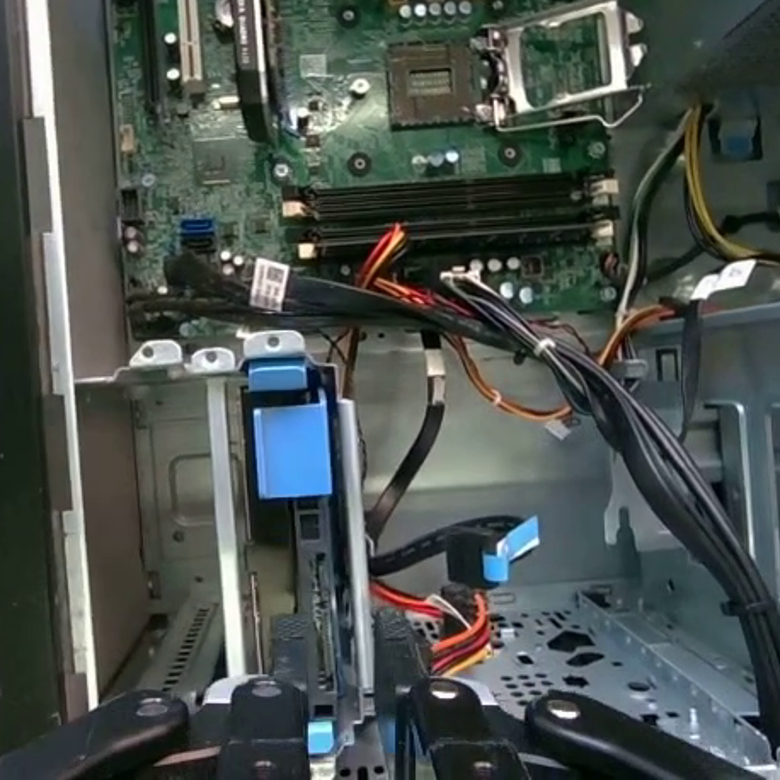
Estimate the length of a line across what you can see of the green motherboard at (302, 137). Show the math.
Actual size ≈ 24.2 cm
Edge pixels: (118, 137), (607, 137)
Size in the image = 607 - 118 = 489 px
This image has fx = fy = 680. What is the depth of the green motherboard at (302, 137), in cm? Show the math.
Depth = focal length × actual size / size in the image = 680 × 24.2 / 489 = 33.7 cm
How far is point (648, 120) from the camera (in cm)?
33.7
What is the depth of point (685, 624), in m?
0.300
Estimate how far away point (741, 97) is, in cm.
33.8
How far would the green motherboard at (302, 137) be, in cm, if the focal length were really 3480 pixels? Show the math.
Depth = focal length × actual size / size in the image = 3480 × 24.2 / 489 = 172.2 cm
